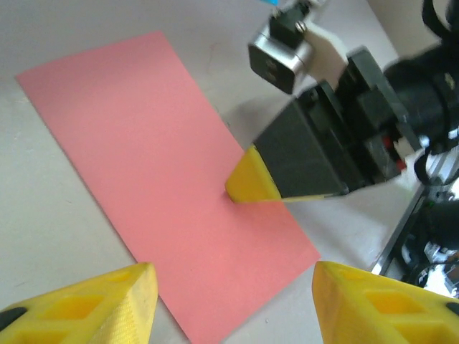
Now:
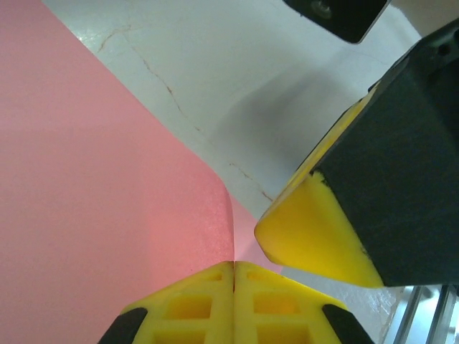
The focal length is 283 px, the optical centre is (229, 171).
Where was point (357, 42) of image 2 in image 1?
moved
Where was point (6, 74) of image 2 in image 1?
[153, 109]
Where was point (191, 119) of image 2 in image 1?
[238, 142]
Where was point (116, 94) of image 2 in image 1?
[201, 124]
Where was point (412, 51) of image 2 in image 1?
moved
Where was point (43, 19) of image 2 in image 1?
[169, 82]
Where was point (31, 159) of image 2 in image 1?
[162, 152]
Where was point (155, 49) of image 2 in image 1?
[221, 101]
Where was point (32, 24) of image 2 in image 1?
[164, 85]
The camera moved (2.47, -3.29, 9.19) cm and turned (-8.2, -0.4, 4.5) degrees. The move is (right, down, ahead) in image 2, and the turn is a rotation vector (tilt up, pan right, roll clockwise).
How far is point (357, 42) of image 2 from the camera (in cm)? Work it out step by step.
Match in image 1: it moved, so can't triangulate
Estimated depth ≈ 11.7 cm
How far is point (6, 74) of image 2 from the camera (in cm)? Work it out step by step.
Match in image 1: (153, 109)
Lens distortion: small
Corrected for the turn = (153, 109) rotated by (8.2, 0.4, -4.5) degrees = (146, 72)
Parallax in x = 146 - 6 = 140 px
Pixels from centre = 146 - 229 = -83 px
Depth = (focal length · move right - pixels from centre · move ahead) / parallax = (283 · 2.47 - (-83) · 9.19) / 140 = (699.01 - (-762.77)) / 140 = 1461.78 / 140 = 10.4 cm
